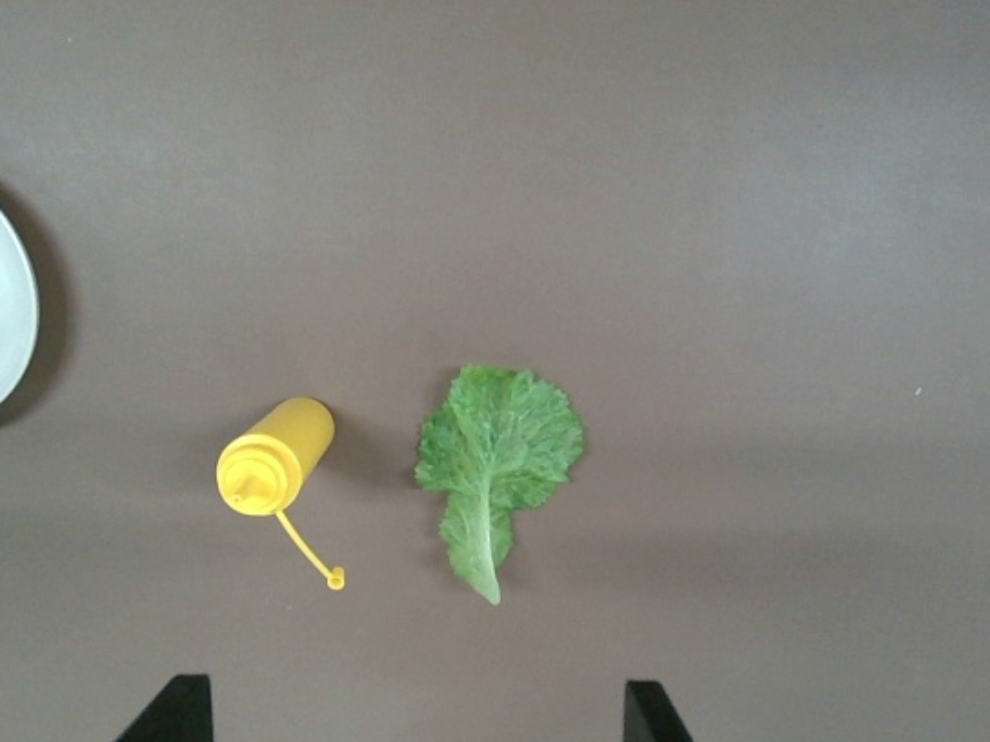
> Which direction, left or right, in the image should the green lettuce leaf @ (499, 444) be carried to place it onto the yellow squeeze bottle @ (266, 464)?
left
> Would moving the yellow squeeze bottle @ (266, 464) a bit to the left, as the camera sees it, bring it sideways closer to the green lettuce leaf @ (499, 444)?
no
